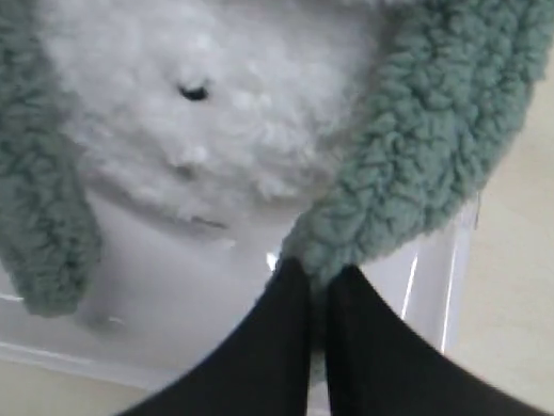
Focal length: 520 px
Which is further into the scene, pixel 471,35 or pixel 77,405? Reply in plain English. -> I think pixel 77,405.
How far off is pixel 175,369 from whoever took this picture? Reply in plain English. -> Estimated at 0.208 meters.
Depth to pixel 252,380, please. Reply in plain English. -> About 0.069 meters from the camera.
